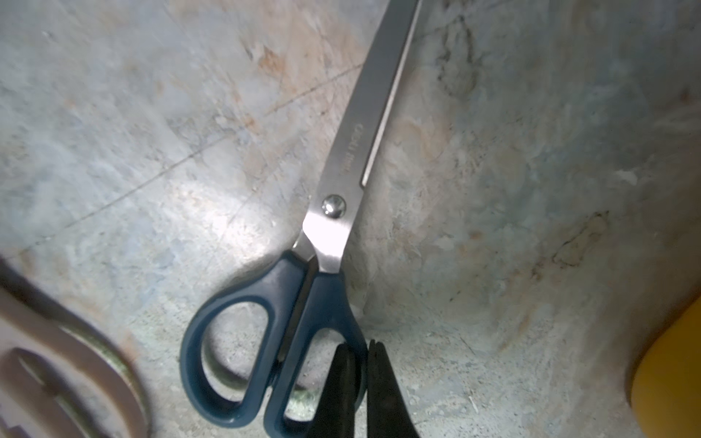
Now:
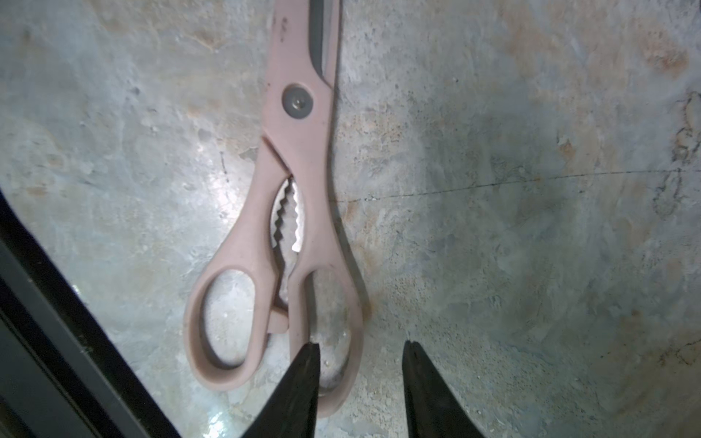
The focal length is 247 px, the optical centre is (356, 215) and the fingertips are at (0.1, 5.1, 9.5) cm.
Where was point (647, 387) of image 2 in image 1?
[527, 309]
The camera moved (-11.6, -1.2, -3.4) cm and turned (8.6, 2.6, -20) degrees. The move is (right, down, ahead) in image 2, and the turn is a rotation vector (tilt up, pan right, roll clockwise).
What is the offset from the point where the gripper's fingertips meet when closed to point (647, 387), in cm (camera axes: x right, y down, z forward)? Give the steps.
Same point in image 1: (527, 309)
Lens distortion: small
Corrected for the turn = (527, 309) rotated by (-8.6, -2.6, 20) degrees = (474, 406)
Disparity in x = 474 − 647 = -173 px
Pixels from centre = 474 − 356 = 118 px
Depth = (focal length × move right − pixels from centre × move ahead) / disparity = (247 × (-11.6) − 118 × (-3.4)) / (-173) = (-2865.2 − (-401.2)) / (-173) = -2464 / (-173) = 14.2 cm
Right of the camera ≈ 16.8 cm
Down from the camera ≈ 9.3 cm
From the fingertips = (right, down, depth) − fingertips = (16.8, 9.3, 14.2) − (0.1, 5.1, 9.5) = (16.7, 4.2, 4.7) cm
Between the fingers? no
